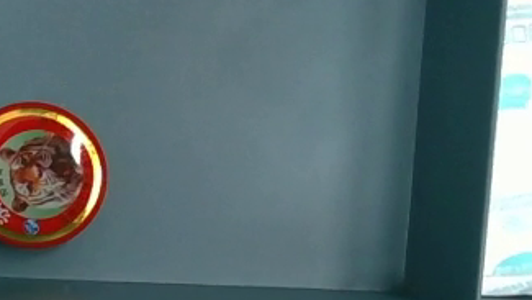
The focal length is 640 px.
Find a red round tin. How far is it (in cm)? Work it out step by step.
Location: (33, 169)
Opposite edges: (31, 102), (31, 246)
Size in the image = 246 - 102 = 144 px
Real size ≈ 2.8 cm
Distance from the camera = focal length × real size / size in the image = 640 × 2.8 / 144 = 12.4 cm
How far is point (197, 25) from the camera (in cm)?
13.7
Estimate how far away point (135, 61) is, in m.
0.134
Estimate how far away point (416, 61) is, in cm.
14.4
